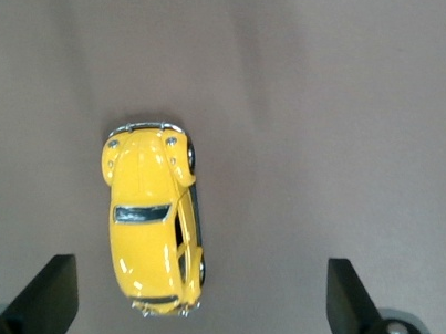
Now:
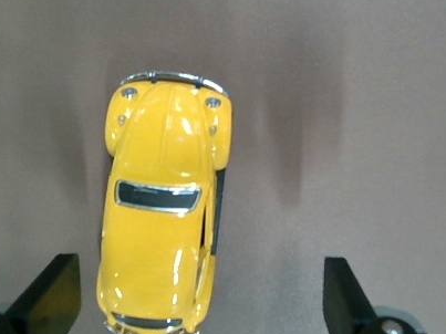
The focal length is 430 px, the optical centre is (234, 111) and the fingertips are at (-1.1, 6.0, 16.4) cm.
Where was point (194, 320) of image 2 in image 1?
[191, 295]
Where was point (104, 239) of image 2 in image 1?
[113, 247]
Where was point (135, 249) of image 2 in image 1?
[133, 251]
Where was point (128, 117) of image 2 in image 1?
[115, 161]
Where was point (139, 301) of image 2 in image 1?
[147, 286]
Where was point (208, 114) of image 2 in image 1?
[169, 149]
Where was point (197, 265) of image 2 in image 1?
[178, 257]
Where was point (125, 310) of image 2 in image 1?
[138, 293]
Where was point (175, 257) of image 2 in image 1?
[163, 252]
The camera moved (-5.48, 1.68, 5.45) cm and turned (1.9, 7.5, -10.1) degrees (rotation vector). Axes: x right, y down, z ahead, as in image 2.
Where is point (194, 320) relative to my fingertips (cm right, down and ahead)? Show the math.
Same point in image 1: (191, 295)
Lens distortion: small
With the camera's turn undone = (191, 295) rotated by (-1.9, -7.5, 10.1) degrees = (98, 301)
Shift in x = 98 − 194 = -96 px
Pixels from centre = 98 − 234 = -136 px
Depth = (focal length × move right − pixels from centre × move ahead) ÷ shift = (430 × (-5.48) − (-136) × 5.45) ÷ (-96) = (-2356.4 − (-741.2)) ÷ (-96) = -1615.2 ÷ (-96) = 16.8 cm
Right of the camera = (x − centre x) × depth ÷ focal length = (194 − 234) × 16.8 ÷ 430 = -1.6 cm
Down from the camera = (y − centre y) × depth ÷ focal length = (320 − 111) × 16.8 ÷ 430 = 8.2 cm
From the fingertips = (right, down, depth) − fingertips = (-1.6, 8.2, 16.8) − (-1.1, 6.0, 16.4) = (-0.5, 2.2, 0.4) cm
Between the fingers? no
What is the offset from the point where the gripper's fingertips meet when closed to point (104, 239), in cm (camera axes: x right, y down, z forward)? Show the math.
Same point in image 1: (113, 247)
Lens distortion: small
With the camera's turn undone = (113, 247) rotated by (-1.9, -7.5, 10.1) degrees = (23, 240)
Shift in x = 23 − 104 = -81 px
Pixels from centre = 23 − 234 = -211 px
Depth = (focal length × move right − pixels from centre × move ahead) ÷ shift = (430 × (-5.48) − (-211) × 5.45) ÷ (-81) = (-2356.4 − (-1149.95)) ÷ (-81) = -1206.45 ÷ (-81) = 14.9 cm
Right of the camera = (x − centre x) × depth ÷ focal length = (104 − 234) × 14.9 ÷ 430 = -4.5 cm
Down from the camera = (y − centre y) × depth ÷ focal length = (239 − 111) × 14.9 ÷ 430 = 4.4 cm
From the fingertips = (right, down, depth) − fingertips = (-4.5, 4.4, 14.9) − (-1.1, 6.0, 16.4) = (-3.4, -1.6, -1.5) cm
Between the fingers? maybe
